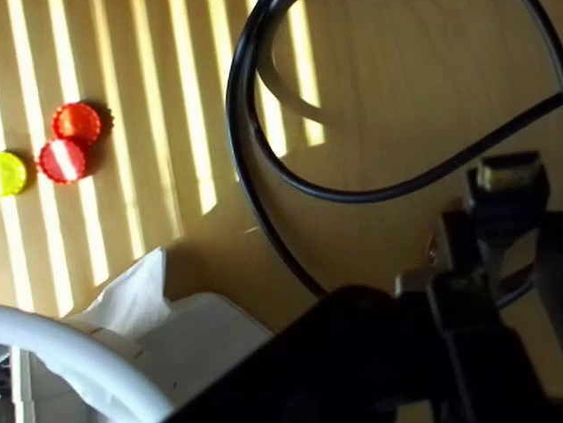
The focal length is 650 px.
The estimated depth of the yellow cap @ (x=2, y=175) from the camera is 48 cm.
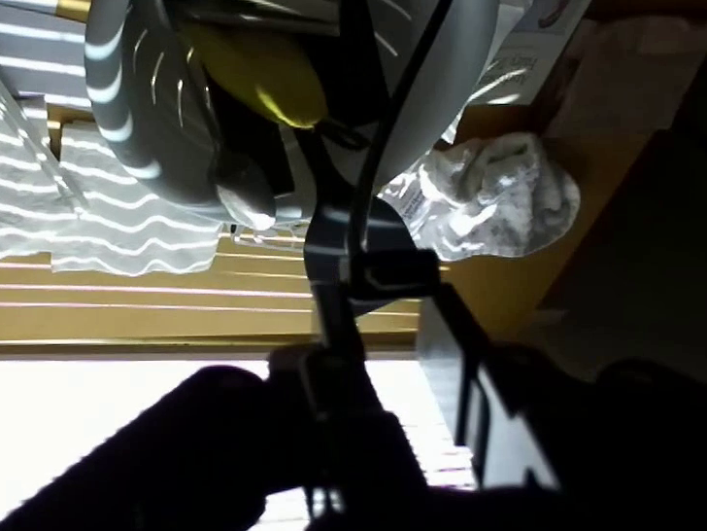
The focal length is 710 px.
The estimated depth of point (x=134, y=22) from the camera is 42 cm.
